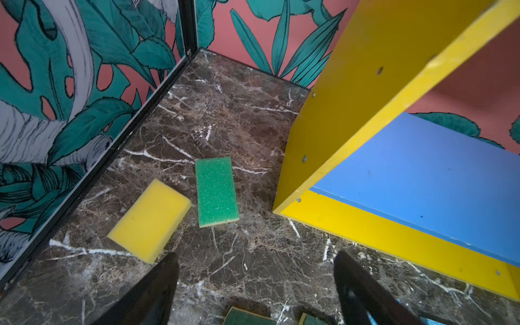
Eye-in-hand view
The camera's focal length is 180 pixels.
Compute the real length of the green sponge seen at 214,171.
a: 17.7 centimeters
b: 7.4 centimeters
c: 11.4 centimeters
c
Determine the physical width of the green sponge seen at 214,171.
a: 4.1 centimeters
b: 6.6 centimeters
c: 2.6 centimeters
b
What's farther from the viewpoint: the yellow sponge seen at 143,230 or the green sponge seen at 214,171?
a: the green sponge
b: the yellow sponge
a
